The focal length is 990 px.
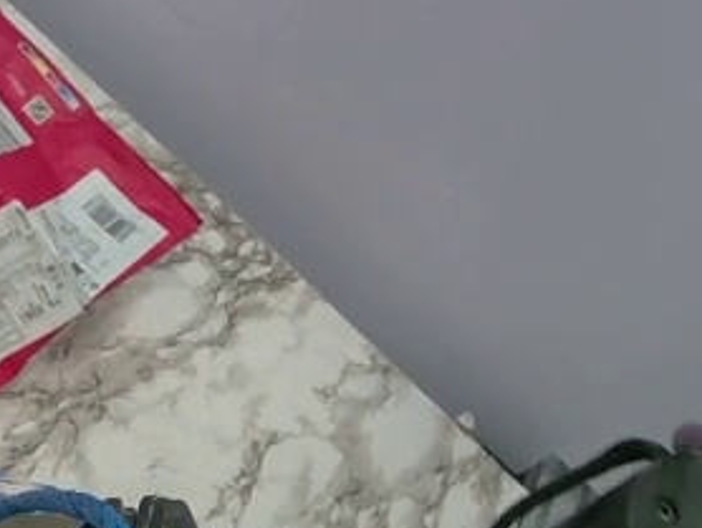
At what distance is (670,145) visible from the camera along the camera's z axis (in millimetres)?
725

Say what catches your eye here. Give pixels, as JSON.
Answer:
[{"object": "blue string handle", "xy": [64, 506]}]

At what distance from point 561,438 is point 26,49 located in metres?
0.531

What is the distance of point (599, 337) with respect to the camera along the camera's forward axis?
0.809 meters

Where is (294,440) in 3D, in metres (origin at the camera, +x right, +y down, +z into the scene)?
(-0.042, 0.129, 0.723)

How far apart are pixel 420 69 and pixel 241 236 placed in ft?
0.621

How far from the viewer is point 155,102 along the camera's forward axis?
2.827ft

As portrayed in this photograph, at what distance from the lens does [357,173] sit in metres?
0.820

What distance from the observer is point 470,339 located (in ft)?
2.796

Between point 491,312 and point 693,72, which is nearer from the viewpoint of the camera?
point 693,72

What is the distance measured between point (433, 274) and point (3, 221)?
1.263 ft

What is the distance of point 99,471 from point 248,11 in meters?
0.382

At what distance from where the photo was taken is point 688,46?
69.6cm

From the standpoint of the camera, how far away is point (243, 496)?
66.4 centimetres

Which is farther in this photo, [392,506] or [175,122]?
[175,122]

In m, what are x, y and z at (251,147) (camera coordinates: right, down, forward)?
(-0.085, -0.096, 0.846)

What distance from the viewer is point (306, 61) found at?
31.34 inches

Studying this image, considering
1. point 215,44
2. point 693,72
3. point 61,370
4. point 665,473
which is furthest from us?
point 215,44
